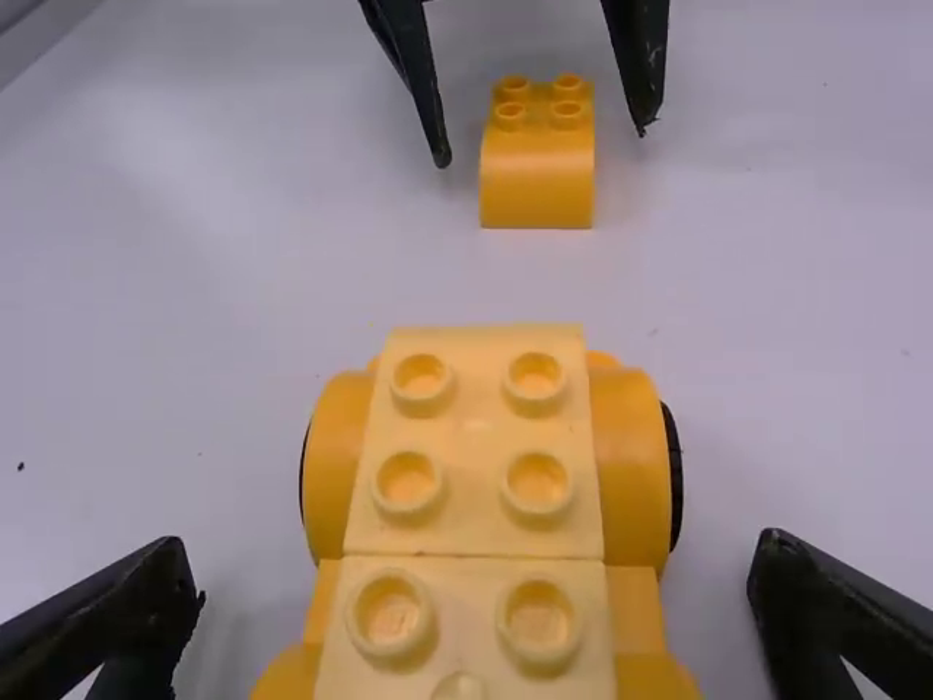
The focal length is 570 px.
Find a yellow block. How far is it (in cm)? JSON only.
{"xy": [540, 139], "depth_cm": 15.9}
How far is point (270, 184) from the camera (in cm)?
19.4
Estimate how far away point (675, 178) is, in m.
0.173
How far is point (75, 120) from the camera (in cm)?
24.0
